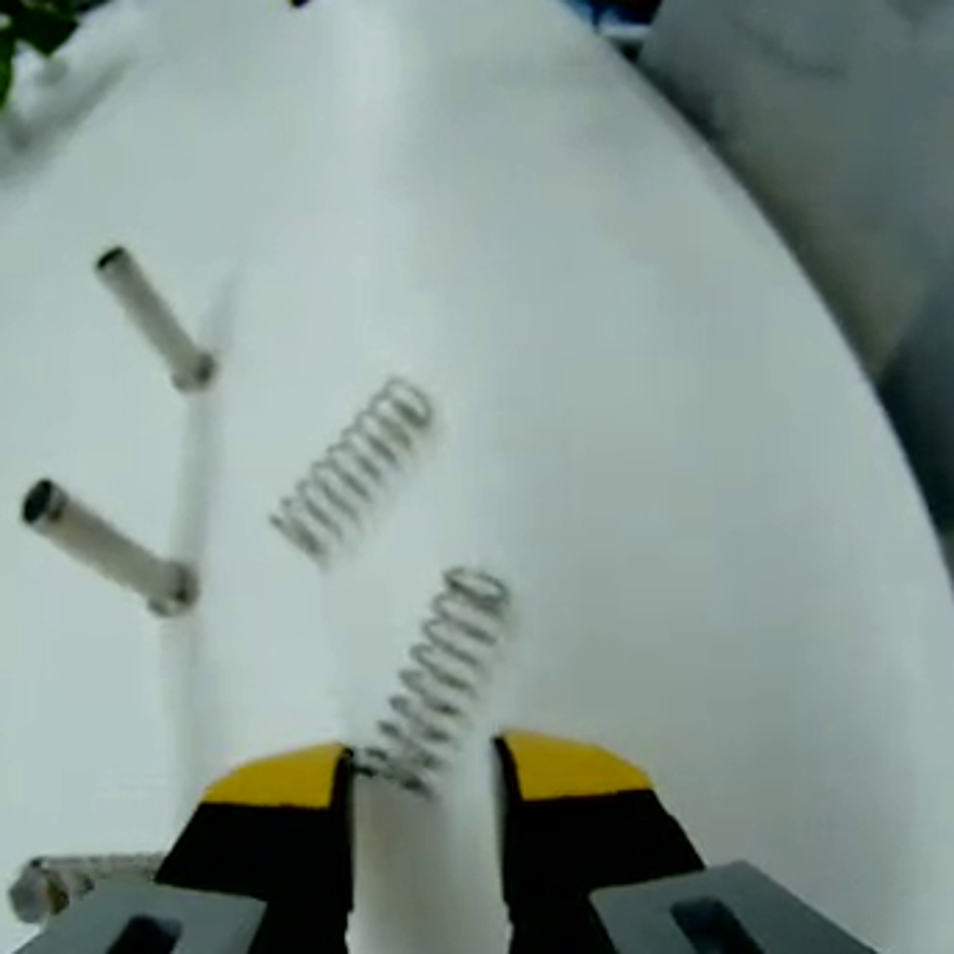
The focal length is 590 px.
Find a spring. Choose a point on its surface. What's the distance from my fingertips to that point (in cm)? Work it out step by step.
Where the fingertips would meet: pixel (429, 745), depth ≈ 11.6 cm
Spring: pixel (354, 471), depth ≈ 16.2 cm
Ahead = object depth - fingertip depth = 16.2 - 11.6 = 4.6 cm
Right of the fingertips ≈ -2.0 cm
Down from the fingertips ≈ -5.8 cm
Total distance = sqrt(ahead^2 + right^2 + down^2) = sqrt(4.6^2 + (-2.0)^2 + (-5.8)^2) = 7.7 cm
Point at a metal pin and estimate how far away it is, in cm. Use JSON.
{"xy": [57, 518], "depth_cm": 10.7}
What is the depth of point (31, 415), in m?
0.208
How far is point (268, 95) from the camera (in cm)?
31.6
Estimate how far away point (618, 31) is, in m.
0.639
